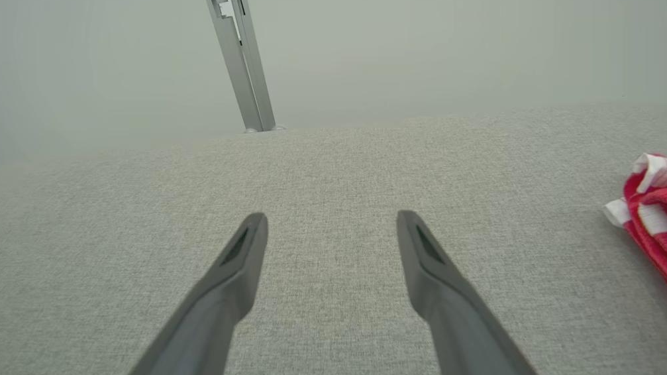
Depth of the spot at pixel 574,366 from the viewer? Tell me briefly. About 0.156 metres.
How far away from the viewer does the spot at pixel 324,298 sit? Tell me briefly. Somewhere near 0.198 metres.
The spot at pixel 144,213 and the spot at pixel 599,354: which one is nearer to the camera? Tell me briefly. The spot at pixel 599,354.
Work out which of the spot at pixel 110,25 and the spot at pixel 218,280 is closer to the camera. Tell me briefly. Going with the spot at pixel 218,280.
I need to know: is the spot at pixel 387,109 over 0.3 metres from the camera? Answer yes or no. yes
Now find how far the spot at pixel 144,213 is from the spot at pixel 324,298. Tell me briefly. It comes to 0.193 metres.
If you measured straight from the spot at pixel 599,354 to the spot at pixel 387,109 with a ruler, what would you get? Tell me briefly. Roughly 0.585 metres in a straight line.
